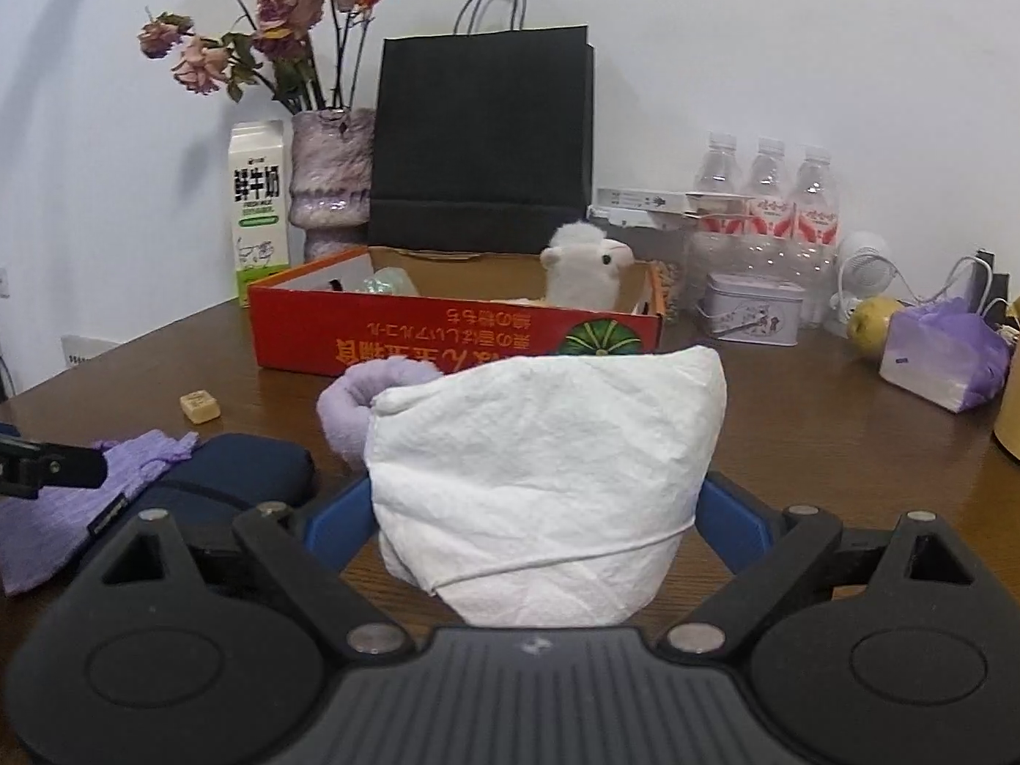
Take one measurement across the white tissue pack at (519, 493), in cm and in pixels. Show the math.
Physical size: about 8.2 cm
Edge pixels: (373, 502), (701, 483)
Size in the image = sqrt((701 - 373)^2 + (502 - 483)^2) = 329 px
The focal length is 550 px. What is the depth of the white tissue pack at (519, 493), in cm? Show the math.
Depth = focal length * physical size / size in the image = 550 * 8.2 / 329 = 13.7 cm
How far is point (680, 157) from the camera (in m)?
0.631
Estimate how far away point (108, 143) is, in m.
0.768
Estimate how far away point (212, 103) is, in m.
0.712
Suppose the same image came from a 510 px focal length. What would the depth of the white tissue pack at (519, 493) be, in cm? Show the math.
Depth = focal length * physical size / size in the image = 510 * 8.2 / 329 = 12.7 cm
